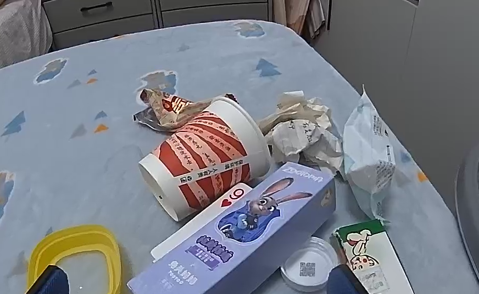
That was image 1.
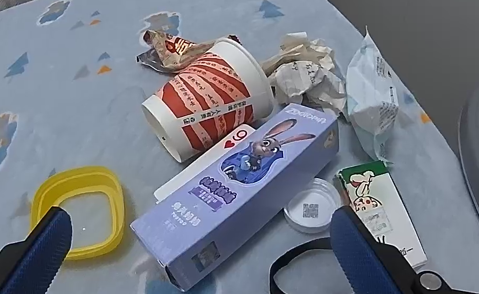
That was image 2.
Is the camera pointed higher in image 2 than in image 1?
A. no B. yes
A.
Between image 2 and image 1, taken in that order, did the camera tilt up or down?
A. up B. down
A.
